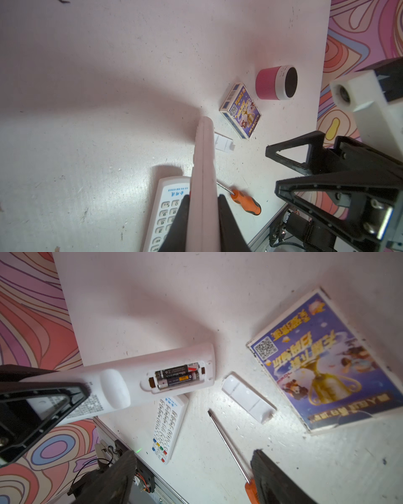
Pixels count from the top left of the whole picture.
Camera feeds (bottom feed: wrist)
Operator: Lateral offset, tool tip to the blue printed box located at [322, 365]?
Options: 9.3cm to the left | 9.3cm to the right
Robot: 9.3cm to the right
Operator: Compute the distance from the fingertips to the small white cover located at [248, 398].
Options: 4.5cm | 42.9cm | 9.5cm | 20.2cm
Robot: 9.5cm
Operator: Going 2cm along the direction the fingers point: short of the blue printed box located at [322, 365] still?
Options: Yes | No
Robot: Yes
Operator: Vertically, in the gripper's view, how far is the blue printed box located at [322, 365] from the jaws' center line?
Options: 5.0cm down | 5.0cm up
Robot: 5.0cm up
